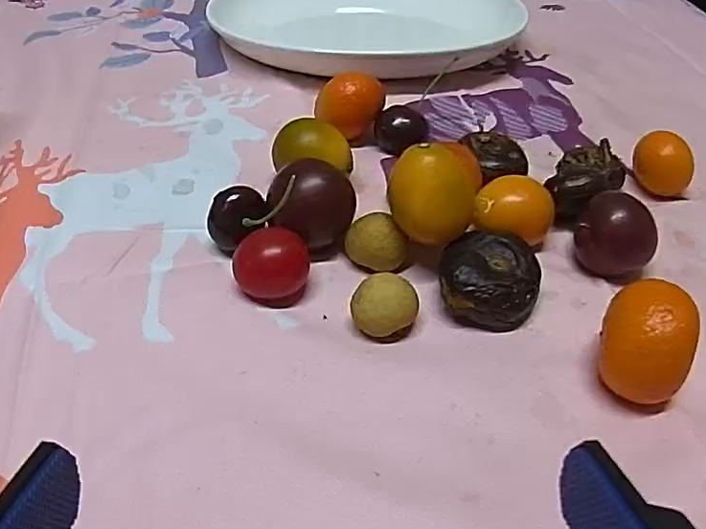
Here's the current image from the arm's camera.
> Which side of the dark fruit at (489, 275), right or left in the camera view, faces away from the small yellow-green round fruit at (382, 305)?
right
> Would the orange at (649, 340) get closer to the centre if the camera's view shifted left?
no
